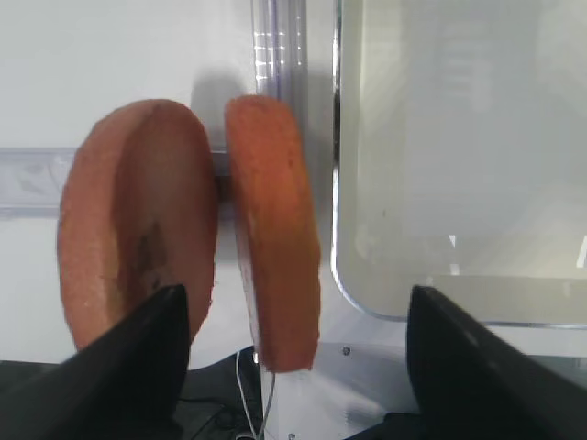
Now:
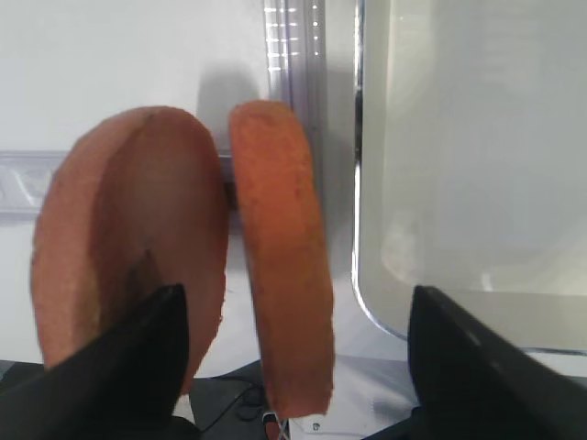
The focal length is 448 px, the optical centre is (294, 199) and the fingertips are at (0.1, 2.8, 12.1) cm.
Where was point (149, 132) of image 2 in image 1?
[157, 120]
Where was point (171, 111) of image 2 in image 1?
[174, 104]
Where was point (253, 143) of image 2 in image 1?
[251, 125]
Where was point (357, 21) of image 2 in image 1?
[335, 29]
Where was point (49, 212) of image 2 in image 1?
[74, 181]
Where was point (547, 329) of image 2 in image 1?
[506, 306]
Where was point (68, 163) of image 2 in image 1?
[90, 141]
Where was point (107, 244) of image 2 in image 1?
[125, 210]
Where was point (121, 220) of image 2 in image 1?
[136, 191]
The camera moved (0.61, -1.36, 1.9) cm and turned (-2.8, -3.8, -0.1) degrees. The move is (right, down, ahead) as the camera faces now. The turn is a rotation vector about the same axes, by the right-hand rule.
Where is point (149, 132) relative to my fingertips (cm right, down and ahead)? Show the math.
Same point in image 1: (157, 120)
Lens distortion: small
Without the rotation = (157, 120) rotated by (2.8, 3.8, 0.1) degrees = (188, 99)
Shift in x = 188 - 149 = 39 px
Pixels from centre = 188 - 294 = -106 px
Depth = (focal length * move right - pixels from centre * move ahead) / shift = (448 * 0.61 - (-106) * 1.9) / 39 = (273.28 - (-201.4)) / 39 = 474.68 / 39 = 12.2 cm
Right of the camera = (x - centre x) * depth / focal length = (149 - 294) * 12.2 / 448 = -3.9 cm
Down from the camera = (y - centre y) * depth / focal length = (132 - 199) * 12.2 / 448 = -1.8 cm
Offset = (right, down, depth) - fingertips = (-3.9, -1.8, 12.2) - (0.1, 2.8, 12.1) = (-4.0, -4.6, 0.1) cm
Between the fingers? no
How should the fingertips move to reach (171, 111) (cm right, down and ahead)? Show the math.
Same point in image 1: (174, 104)
Lens distortion: small
Without the rotation = (174, 104) rotated by (2.8, 3.8, 0.1) degrees = (204, 82)
Shift in x = 204 - 171 = 33 px
Pixels from centre = 204 - 294 = -90 px
Depth = (focal length * move right - pixels from centre * move ahead) / shift = (448 * 0.61 - (-90) * 1.9) / 33 = (273.28 - (-171)) / 33 = 444.28 / 33 = 13.5 cm
Right of the camera = (x - centre x) * depth / focal length = (171 - 294) * 13.5 / 448 = -3.7 cm
Down from the camera = (y - centre y) * depth / focal length = (111 - 199) * 13.5 / 448 = -2.7 cm
Offset = (right, down, depth) - fingertips = (-3.7, -2.7, 13.5) - (0.1, 2.8, 12.1) = (-3.8, -5.5, 1.4) cm
Between the fingers? no
